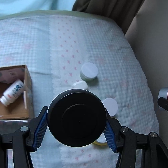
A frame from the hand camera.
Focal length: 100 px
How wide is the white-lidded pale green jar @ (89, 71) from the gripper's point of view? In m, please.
about 0.070 meters
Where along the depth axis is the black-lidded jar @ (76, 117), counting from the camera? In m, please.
about 0.077 meters
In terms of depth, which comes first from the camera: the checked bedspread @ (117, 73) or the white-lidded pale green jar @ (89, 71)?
the white-lidded pale green jar
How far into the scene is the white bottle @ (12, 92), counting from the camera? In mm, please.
about 312 millimeters
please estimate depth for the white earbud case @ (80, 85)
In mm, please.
about 405 millimeters
